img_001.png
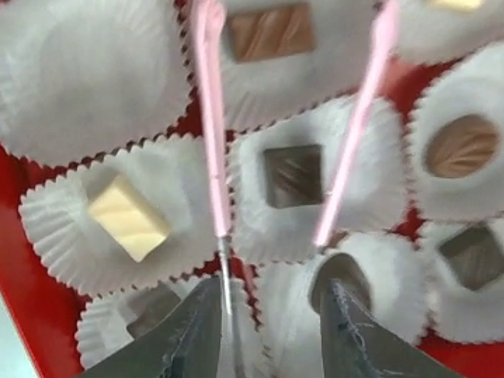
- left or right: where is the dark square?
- right
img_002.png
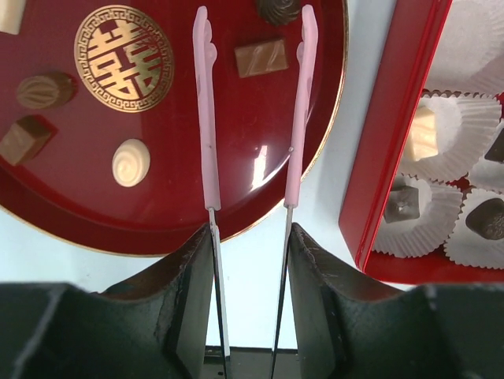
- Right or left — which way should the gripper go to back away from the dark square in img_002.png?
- left
